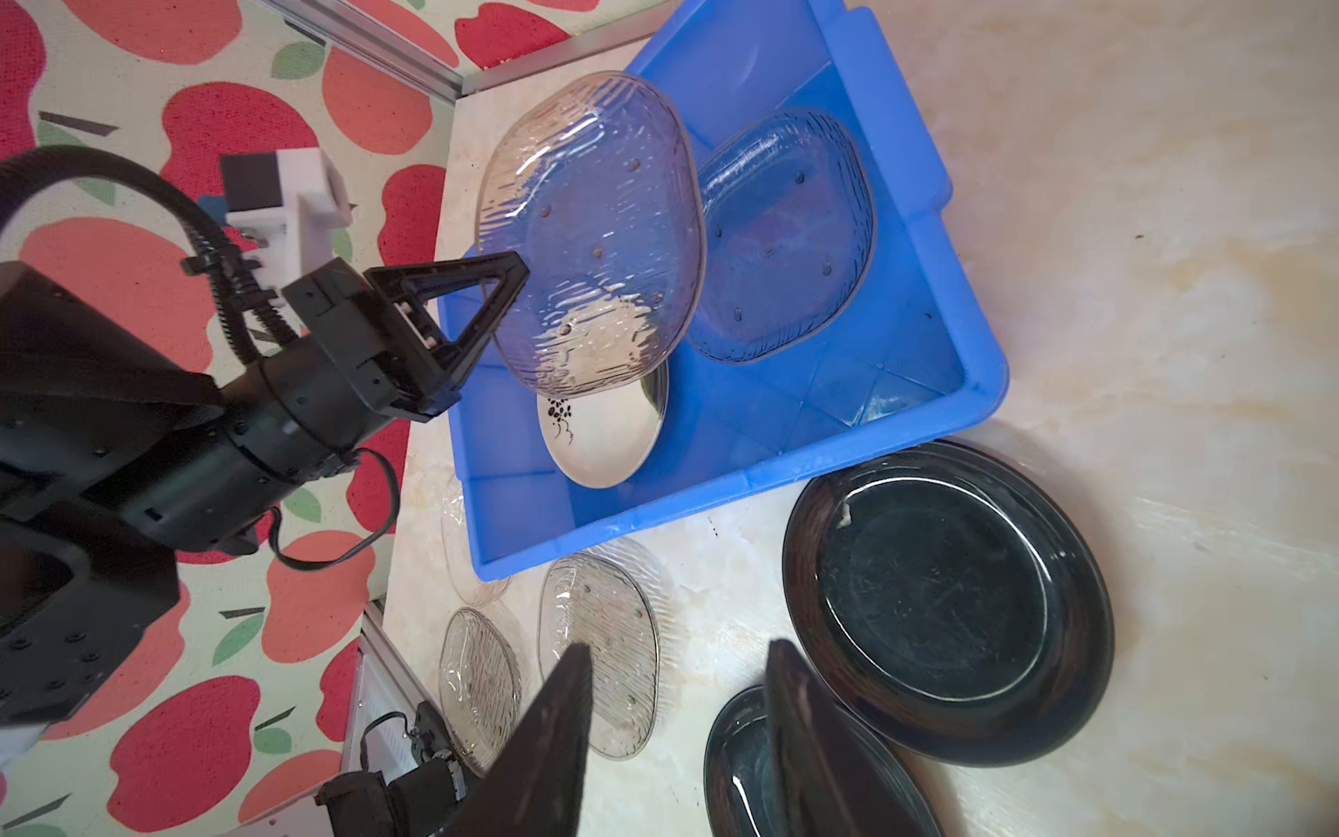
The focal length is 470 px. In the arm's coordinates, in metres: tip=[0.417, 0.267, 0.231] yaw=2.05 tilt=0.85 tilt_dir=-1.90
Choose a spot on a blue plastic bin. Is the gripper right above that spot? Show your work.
Blue plastic bin: at (899, 376)
Going straight down, the gripper lands at: (907, 530)
Error right in the picture ~ 0.001 m
Error up in the picture ~ 0.080 m
Picture right, in the arm's axes = (cos(yaw), sin(yaw)) = (cos(2.05), sin(2.05)) = (-0.461, 0.887)
Picture up, in the arm's axes = (-sin(yaw), cos(yaw)) = (-0.887, -0.461)
Move = error right * picture right + error up * picture up = 0.001 * (-0.461, 0.887) + 0.080 * (-0.887, -0.461) = (-0.071, -0.036) m
New position = tip + move = (0.417, 0.267) + (-0.071, -0.036) = (0.346, 0.231) m
Length of the move = sqrt((-0.071)**2 + (-0.036)**2) = 0.080 m
Lined up (within 0.02 m)? 0.080 >= 0.02, so no
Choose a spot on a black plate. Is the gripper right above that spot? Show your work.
Black plate: at (946, 591)
Going straight down, the gripper lands at: (907, 530)
Error right in the picture ~ 0.017 m
Error up in the picture ~ -0.029 m
Picture right, in the arm's axes = (cos(yaw), sin(yaw)) = (cos(2.05), sin(2.05)) = (-0.461, 0.887)
Picture up, in the arm's axes = (-sin(yaw), cos(yaw)) = (-0.887, -0.461)
Move = error right * picture right + error up * picture up = 0.017 * (-0.461, 0.887) + (-0.029) * (-0.887, -0.461) = (0.018, 0.028) m
New position = tip + move = (0.417, 0.267) + (0.018, 0.028) = (0.435, 0.295) m
Length of the move = sqrt(0.018**2 + 0.028**2) = 0.033 m
Lined up (within 0.02 m)? 0.033 >= 0.02, so no
